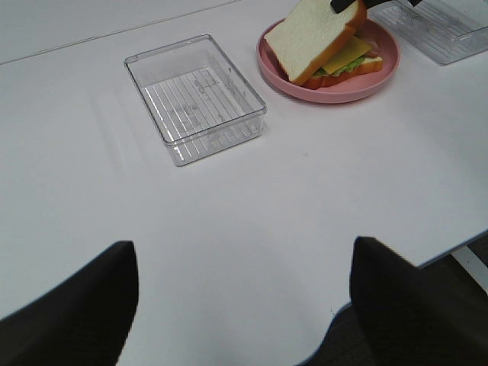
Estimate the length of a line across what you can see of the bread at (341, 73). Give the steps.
Real size ~ 12.3 cm
Opposite edges: (303, 86), (382, 61)
Size in the image = sqrt((382 - 303)**2 + (86 - 61)**2) = 83 px
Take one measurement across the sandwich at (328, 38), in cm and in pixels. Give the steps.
Real size ~ 11.7 cm
Opposite edges: (275, 55), (359, 29)
Size in the image = sqrt((359 - 275)**2 + (55 - 29)**2) = 88 px
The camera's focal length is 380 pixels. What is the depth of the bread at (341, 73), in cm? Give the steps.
Depth = focal length * real size / size in the image = 380 * 12.3 / 83 = 56.3 cm
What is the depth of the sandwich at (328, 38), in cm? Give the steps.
Depth = focal length * real size / size in the image = 380 * 11.7 / 88 = 50.5 cm
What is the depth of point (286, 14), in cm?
68.9
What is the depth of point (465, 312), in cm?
7.6
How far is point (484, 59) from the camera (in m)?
0.58
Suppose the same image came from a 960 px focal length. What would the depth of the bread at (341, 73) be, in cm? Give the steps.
Depth = focal length * real size / size in the image = 960 * 12.3 / 83 = 142.3 cm
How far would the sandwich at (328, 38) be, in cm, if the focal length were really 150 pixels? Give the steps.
Depth = focal length * real size / size in the image = 150 * 11.7 / 88 = 19.9 cm
